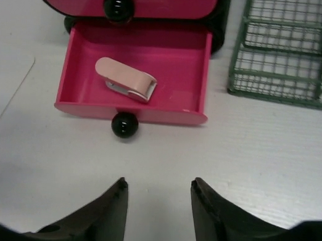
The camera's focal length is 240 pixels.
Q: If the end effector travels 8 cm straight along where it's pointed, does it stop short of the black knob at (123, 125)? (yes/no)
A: yes
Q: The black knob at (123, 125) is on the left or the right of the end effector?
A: It's left for the black knob at (123, 125).
